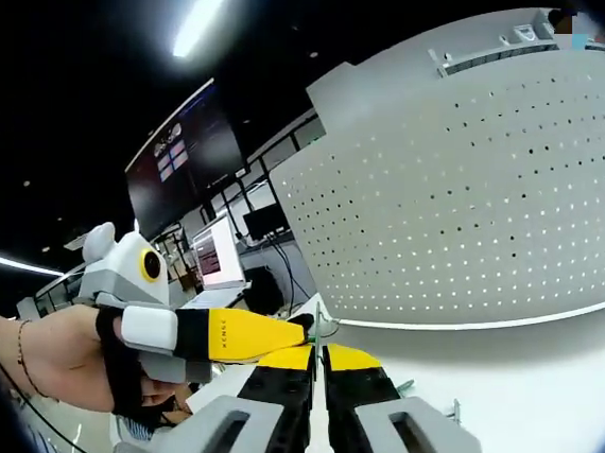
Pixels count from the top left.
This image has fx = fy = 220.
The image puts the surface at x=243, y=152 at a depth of 574 millimetres.
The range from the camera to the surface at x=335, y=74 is 2587 millimetres.
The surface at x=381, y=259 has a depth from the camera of 350 millimetres.
